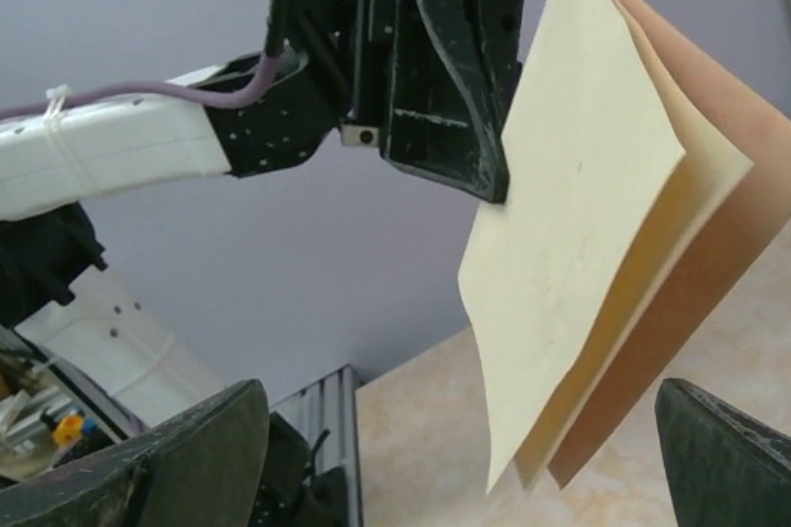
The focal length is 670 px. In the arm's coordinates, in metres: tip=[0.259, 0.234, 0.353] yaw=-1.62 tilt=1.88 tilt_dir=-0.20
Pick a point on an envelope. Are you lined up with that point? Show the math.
Envelope: pixel (626, 167)
Where the gripper would land if lowered straight down: below the picture
Gap right in the picture ≈ 0.052 m
Gap up in the picture ≈ 0.022 m
Picture right, in the arm's axes = (cos(yaw), sin(yaw)) = (cos(-1.62), sin(-1.62)) = (-0.049, -0.999)
Picture up, in the arm's axes = (-sin(yaw), cos(yaw)) = (0.999, -0.049)
Move = gap right * picture right + gap up * picture up = 0.052 * (-0.049, -0.999) + 0.022 * (0.999, -0.049) = (0.019, -0.053) m
Target = tip + move = (0.259, 0.234) + (0.019, -0.053) = (0.278, 0.181) m
Length of the move = sqrt(0.019^2 + (-0.053)^2) = 0.056 m
Lined up (within 0.02 m)? 0.056 >= 0.02, so no
